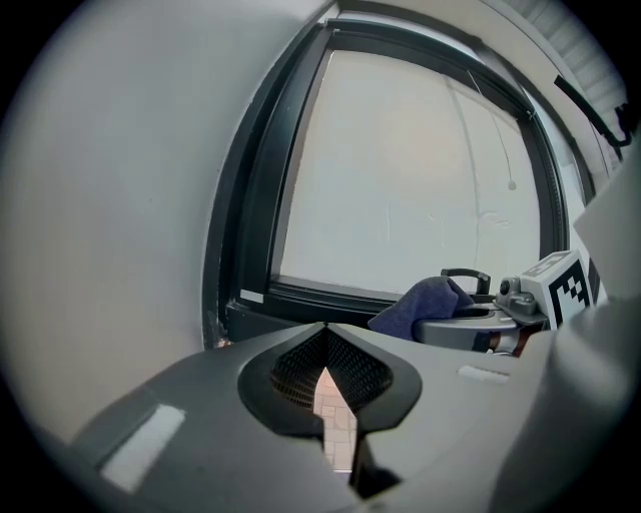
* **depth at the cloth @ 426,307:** 0.14 m.
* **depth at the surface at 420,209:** 0.26 m.
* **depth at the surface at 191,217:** 0.15 m.
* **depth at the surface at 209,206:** 0.18 m.
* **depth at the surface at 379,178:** 0.26 m.
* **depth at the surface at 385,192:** 0.26 m.
